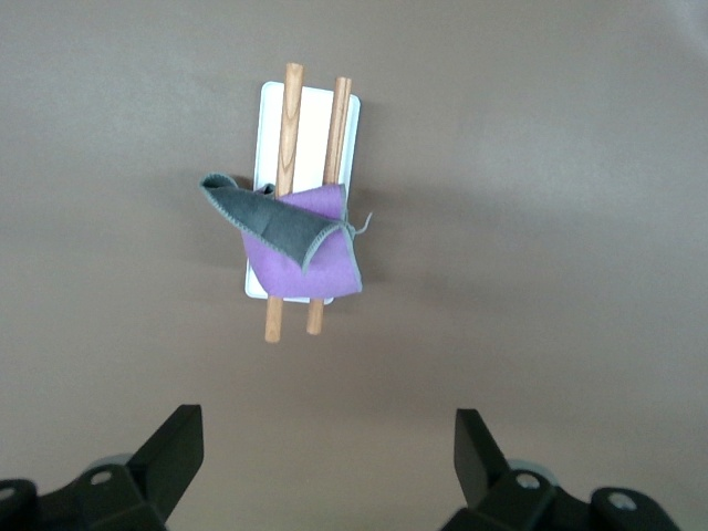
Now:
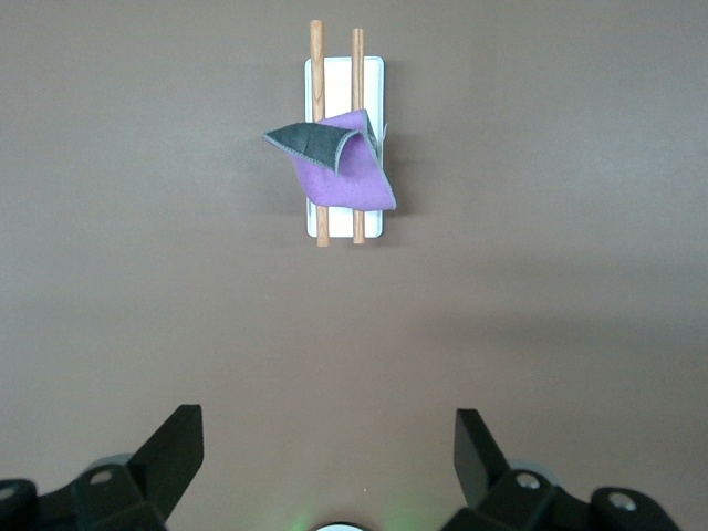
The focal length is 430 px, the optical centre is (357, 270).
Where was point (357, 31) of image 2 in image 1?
[344, 81]
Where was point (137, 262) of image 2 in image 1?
[7, 305]
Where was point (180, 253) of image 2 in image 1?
[73, 299]
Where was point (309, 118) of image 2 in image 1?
[260, 155]
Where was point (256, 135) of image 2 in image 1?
[187, 165]
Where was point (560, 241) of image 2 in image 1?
[517, 323]
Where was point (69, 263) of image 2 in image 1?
out of view
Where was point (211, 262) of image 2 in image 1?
[116, 313]
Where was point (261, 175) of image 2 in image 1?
[191, 215]
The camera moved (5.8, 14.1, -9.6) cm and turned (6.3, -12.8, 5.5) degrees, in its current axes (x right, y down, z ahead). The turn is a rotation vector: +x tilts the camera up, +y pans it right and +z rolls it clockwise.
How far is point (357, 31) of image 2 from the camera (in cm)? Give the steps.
In image 1: (344, 81)
Lens distortion: small
With the camera's turn undone = (344, 81) rotated by (-6.3, 12.8, -5.5) degrees = (424, 130)
Parallax in y = 130 - 31 = 99 px
Pixels from centre = 130 - 270 = -140 px
Depth = (focal length * move down - pixels from centre * move ahead) / parallax = (430 * 14.1 - (-140) * (-9.6)) / 99 = (6063 - 1344) / 99 = 4719 / 99 = 47.7 cm
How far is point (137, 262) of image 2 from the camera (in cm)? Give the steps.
In image 1: (7, 305)
Lens distortion: small
With the camera's turn undone = (7, 305) rotated by (-6.3, 12.8, -5.5) degrees = (146, 371)
Parallax in y = 371 - 262 = 109 px
Pixels from centre = 371 - 270 = 101 px
Depth = (focal length * move down - pixels from centre * move ahead) / parallax = (430 * 14.1 - 101 * (-9.6)) / 109 = (6063 - (-969.6)) / 109 = 7032.6 / 109 = 64.5 cm
